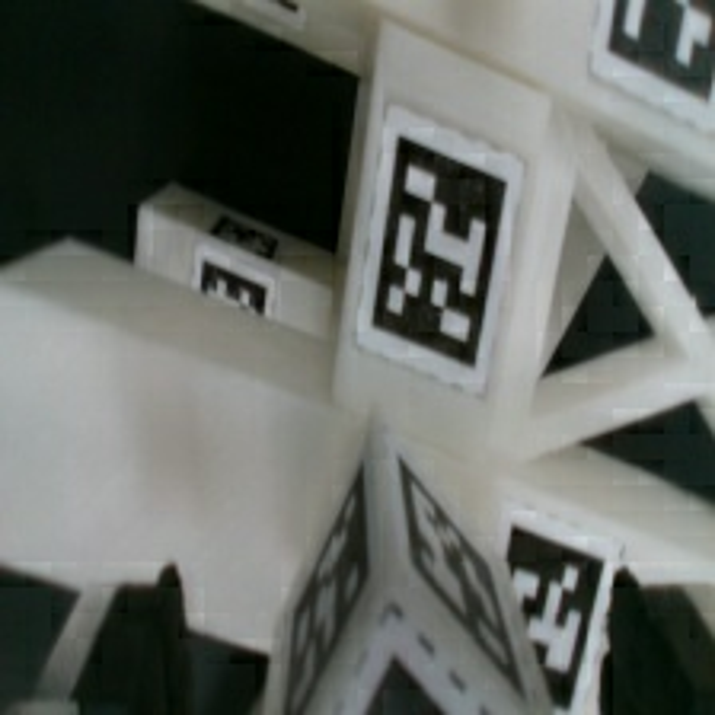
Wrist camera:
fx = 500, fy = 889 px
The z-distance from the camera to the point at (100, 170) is 7.1 inches.
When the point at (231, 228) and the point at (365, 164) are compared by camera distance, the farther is the point at (231, 228).
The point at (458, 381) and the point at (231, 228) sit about 4.0 inches from each other.
